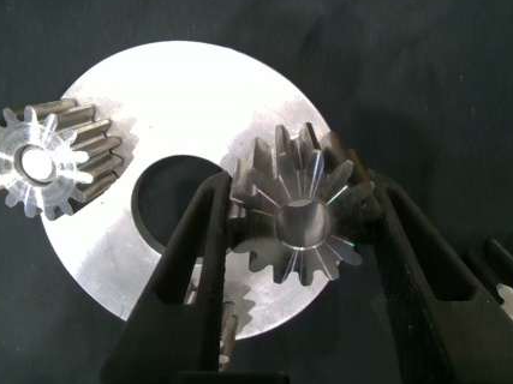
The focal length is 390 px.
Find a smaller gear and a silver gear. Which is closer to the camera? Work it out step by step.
Smaller gear: at (53, 163), depth ~ 13.6 cm
Silver gear: at (296, 202), depth ~ 10.2 cm
Comparison: 10.2 < 13.6
Answer: silver gear
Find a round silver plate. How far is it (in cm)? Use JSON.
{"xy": [189, 97], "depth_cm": 15.1}
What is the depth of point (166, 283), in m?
0.083
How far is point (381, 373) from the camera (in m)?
0.196
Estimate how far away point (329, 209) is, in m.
0.101
